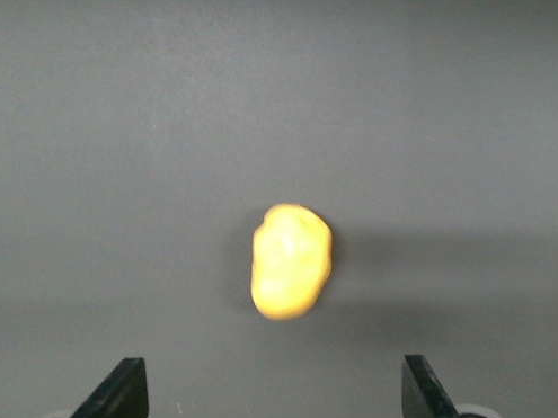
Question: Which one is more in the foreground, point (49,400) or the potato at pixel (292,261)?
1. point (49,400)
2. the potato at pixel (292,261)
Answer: 2

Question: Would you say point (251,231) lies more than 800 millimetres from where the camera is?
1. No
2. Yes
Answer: 1

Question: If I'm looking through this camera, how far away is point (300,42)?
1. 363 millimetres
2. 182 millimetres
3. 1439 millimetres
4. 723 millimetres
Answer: 1

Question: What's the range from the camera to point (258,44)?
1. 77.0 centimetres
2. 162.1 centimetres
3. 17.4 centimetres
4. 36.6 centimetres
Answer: 4

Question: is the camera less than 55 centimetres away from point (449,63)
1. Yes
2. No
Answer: 1

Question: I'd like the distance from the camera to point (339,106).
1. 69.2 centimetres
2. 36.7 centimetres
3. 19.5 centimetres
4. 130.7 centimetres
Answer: 2

